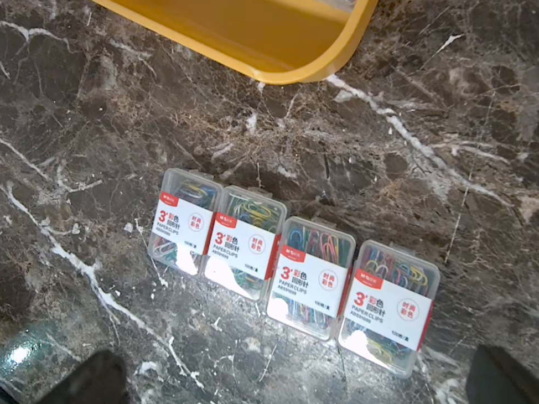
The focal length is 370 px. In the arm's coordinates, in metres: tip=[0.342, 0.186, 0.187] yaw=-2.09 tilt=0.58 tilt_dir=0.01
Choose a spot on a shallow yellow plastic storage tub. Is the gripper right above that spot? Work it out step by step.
Shallow yellow plastic storage tub: at (230, 5)
Where the gripper would land: (373, 246)
Error right in the image ≈ -0.114 m
Error up in the image ≈ 0.167 m
Image right, in the arm's axes = (cos(yaw), sin(yaw)) = (cos(-2.09), sin(-2.09)) = (-0.496, -0.868)
Image up, in the arm's axes = (-sin(yaw), cos(yaw)) = (0.868, -0.496)
Move = error right · image right + error up · image up = -0.114 · (-0.496, -0.868) + 0.167 · (0.868, -0.496) = (0.202, 0.016) m
Target = tip + move = (0.342, 0.186) + (0.202, 0.016) = (0.544, 0.202) m
Distance to move = √(0.202² + 0.016²) = 0.203 m
Lined up (within 0.02 m)? 0.203 ≥ 0.02, so no
